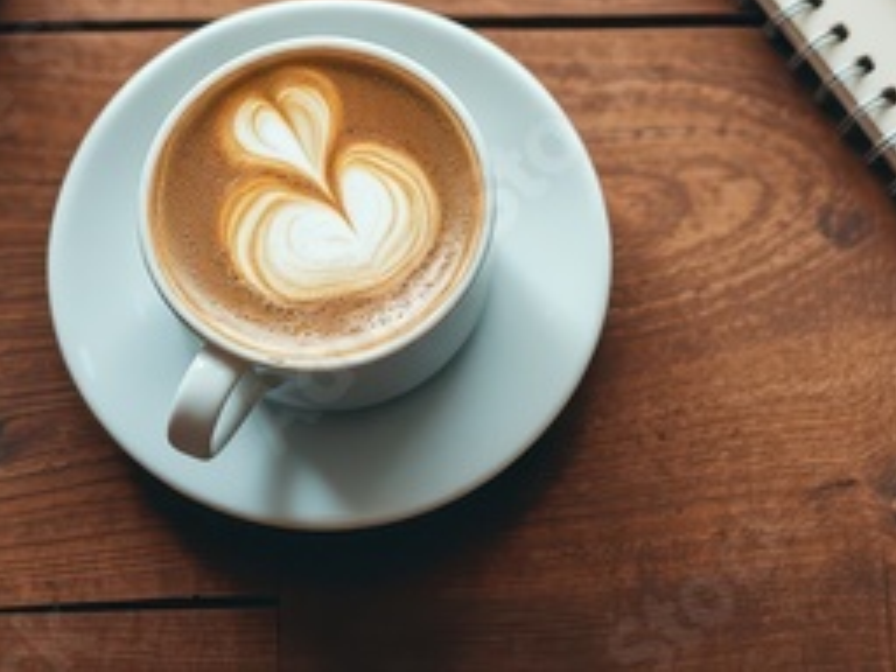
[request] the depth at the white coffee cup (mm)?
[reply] 709mm
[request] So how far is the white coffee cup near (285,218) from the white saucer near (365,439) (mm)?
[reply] 63mm
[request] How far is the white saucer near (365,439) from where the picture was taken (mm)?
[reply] 724mm
